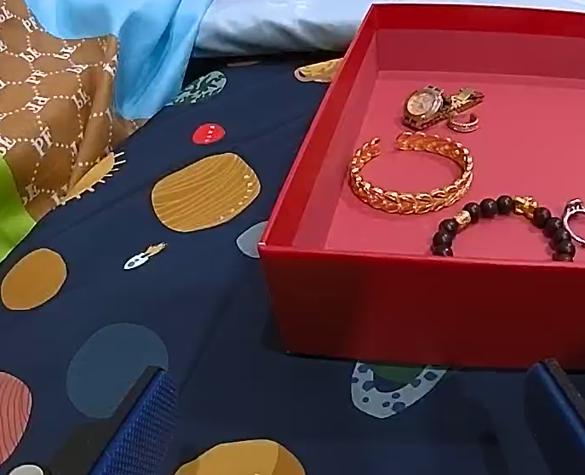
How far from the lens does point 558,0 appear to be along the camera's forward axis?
1.129 ft

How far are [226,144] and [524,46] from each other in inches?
7.93

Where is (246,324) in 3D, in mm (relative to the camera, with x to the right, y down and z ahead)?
(-17, 32, 192)

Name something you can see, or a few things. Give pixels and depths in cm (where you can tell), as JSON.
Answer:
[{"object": "gold watch", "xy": [432, 105], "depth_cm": 26.9}, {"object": "dark bead bracelet", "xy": [505, 226]}, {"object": "gold cuff bracelet", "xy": [410, 181]}]

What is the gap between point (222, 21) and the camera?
14.66 inches

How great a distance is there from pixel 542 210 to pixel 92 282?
19.8cm

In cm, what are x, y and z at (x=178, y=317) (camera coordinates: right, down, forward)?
(-4.5, 3.1, 19.9)

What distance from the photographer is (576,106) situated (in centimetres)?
27.7

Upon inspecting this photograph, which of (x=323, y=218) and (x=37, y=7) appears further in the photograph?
(x=37, y=7)

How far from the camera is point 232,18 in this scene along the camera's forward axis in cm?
37.1

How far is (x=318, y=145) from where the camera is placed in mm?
197

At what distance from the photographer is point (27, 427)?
165 millimetres

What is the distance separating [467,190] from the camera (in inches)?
9.09

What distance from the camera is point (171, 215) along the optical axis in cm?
25.0

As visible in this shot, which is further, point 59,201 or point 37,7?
point 37,7

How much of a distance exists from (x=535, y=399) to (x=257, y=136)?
0.746 feet

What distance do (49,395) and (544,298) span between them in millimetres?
172

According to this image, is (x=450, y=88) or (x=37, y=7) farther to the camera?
(x=37, y=7)
